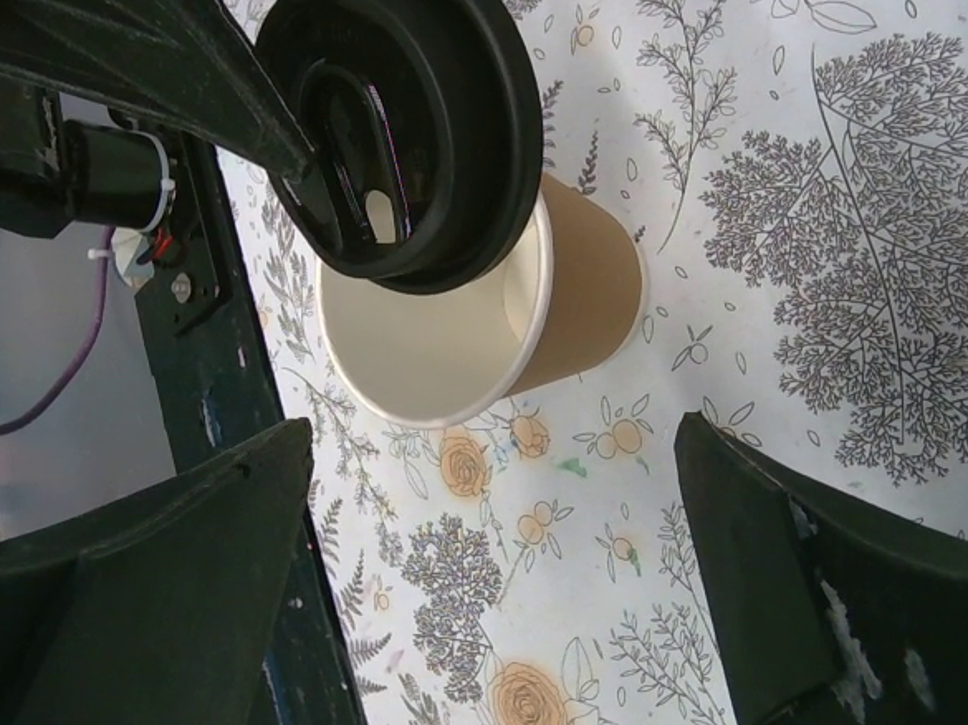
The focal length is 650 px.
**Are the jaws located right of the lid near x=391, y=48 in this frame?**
yes

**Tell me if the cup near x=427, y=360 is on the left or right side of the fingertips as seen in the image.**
left

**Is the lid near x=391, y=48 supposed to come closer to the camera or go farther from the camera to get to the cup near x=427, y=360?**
farther

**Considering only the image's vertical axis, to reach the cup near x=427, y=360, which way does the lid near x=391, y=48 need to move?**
down

